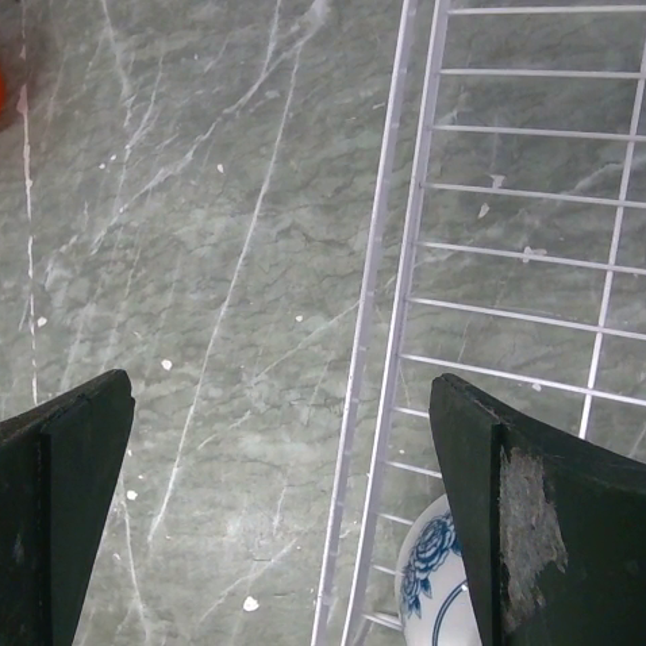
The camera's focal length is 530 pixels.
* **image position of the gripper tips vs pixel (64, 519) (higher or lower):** higher
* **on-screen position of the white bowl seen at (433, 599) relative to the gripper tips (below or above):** below
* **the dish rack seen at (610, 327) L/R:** right
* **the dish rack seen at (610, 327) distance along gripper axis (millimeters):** 79
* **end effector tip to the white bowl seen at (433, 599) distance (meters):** 0.122
